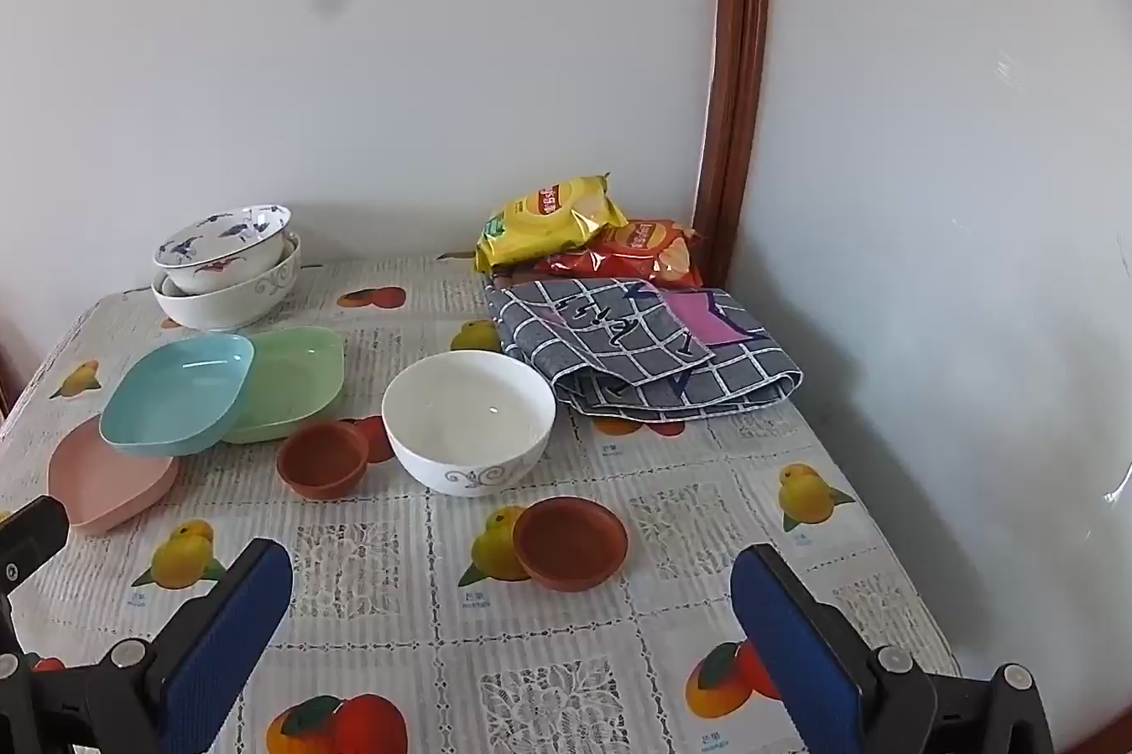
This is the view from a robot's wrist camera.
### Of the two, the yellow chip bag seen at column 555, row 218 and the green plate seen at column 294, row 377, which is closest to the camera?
The green plate.

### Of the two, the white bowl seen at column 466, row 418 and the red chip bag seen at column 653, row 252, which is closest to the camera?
The white bowl.

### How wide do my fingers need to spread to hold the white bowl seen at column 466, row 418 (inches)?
4.7 inches.

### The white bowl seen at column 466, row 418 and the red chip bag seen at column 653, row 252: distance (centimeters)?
31.6 centimeters.

